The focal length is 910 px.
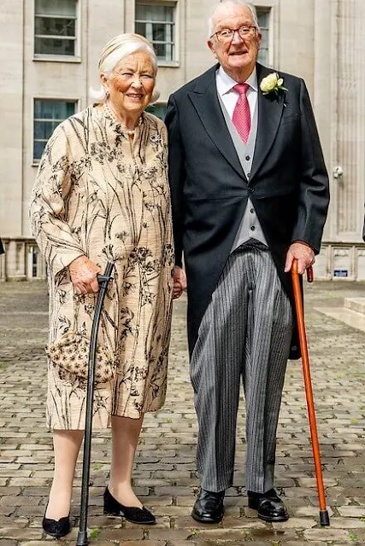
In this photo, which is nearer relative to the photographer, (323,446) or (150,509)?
(150,509)

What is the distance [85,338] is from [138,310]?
269mm

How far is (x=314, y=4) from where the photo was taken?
32.4m

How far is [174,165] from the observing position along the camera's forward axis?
13.5 ft

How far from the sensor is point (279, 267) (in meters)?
4.05

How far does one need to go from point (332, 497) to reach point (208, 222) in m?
1.56

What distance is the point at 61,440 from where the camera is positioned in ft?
12.8

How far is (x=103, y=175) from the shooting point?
3852mm

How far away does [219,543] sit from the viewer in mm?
3787

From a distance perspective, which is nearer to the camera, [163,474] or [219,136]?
[219,136]

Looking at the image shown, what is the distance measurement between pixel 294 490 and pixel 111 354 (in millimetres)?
1407

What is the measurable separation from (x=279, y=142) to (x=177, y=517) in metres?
1.76

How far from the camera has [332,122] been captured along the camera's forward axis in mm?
32125

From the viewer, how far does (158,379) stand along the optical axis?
406 cm

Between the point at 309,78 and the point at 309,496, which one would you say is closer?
the point at 309,496

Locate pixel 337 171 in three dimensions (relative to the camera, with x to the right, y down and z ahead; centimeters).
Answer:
(538, -355, 3158)

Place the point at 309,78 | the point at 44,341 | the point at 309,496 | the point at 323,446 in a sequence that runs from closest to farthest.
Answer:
the point at 309,496 → the point at 323,446 → the point at 44,341 → the point at 309,78

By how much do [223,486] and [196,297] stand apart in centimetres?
87

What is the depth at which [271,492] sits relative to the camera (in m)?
4.17

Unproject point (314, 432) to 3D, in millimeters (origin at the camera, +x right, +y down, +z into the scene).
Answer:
(581, 700, 3982)

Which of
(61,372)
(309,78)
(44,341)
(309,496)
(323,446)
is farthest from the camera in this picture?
(309,78)

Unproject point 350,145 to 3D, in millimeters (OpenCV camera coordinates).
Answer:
(5948, -4537, 32219)

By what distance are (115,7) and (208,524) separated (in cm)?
2892
